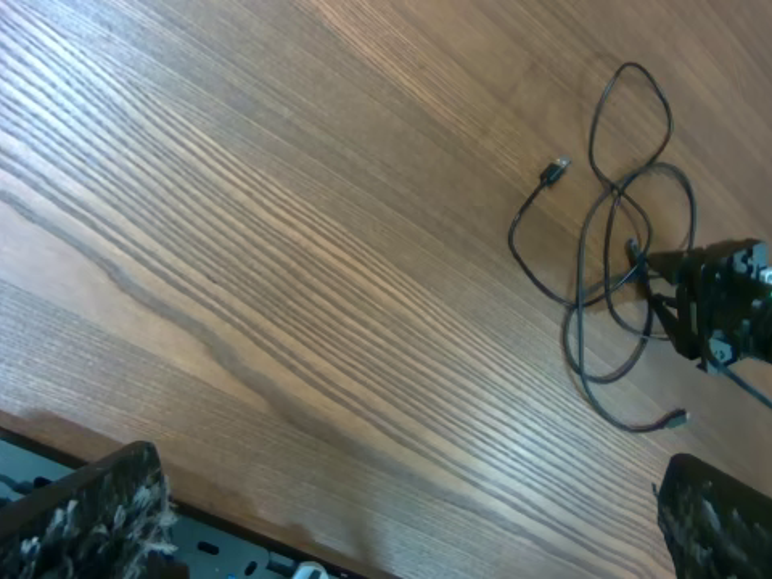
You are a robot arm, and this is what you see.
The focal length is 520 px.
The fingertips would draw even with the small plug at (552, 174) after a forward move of 39.9cm.
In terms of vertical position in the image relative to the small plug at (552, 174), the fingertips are further down.
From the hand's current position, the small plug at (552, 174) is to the right.
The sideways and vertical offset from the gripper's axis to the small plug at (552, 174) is 12.0cm right and 4.1cm down.
